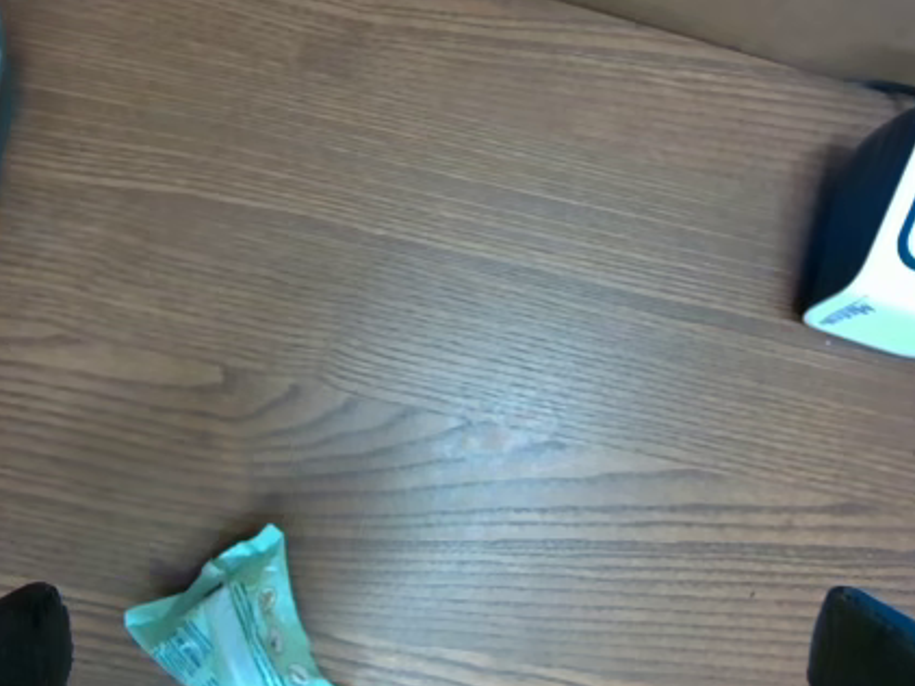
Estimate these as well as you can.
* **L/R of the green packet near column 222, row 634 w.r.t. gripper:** Left
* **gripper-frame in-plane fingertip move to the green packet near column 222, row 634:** Left 92 mm, then down 168 mm
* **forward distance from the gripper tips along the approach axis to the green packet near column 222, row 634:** 160 mm
